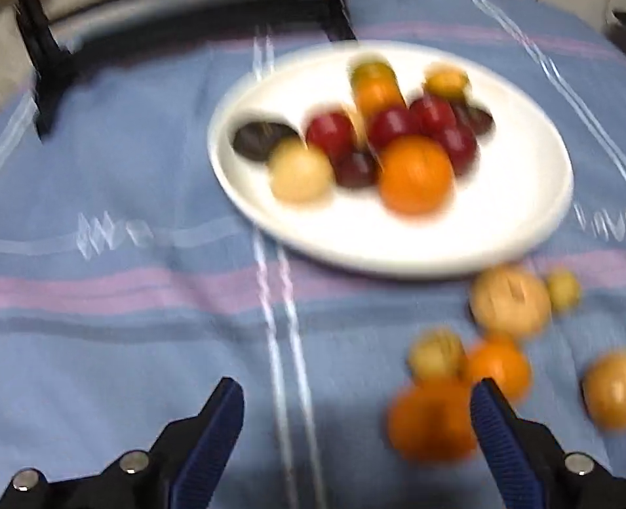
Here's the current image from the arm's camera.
camera distance difference the black stand located at (48, 79) vs the orange located at (431, 420): 203 mm
the surface at (488, 433) distance from lens: 93 mm
camera range to the surface at (284, 249): 239 mm
range to the tan round fruit located at (616, 391): 153 mm
point-to-point distance the black stand located at (48, 79)–the orange located at (431, 420): 487 mm
proximity winner the surface at (602, 329) vs the surface at (303, 492): the surface at (303, 492)
depth of the surface at (567, 218): 249 mm
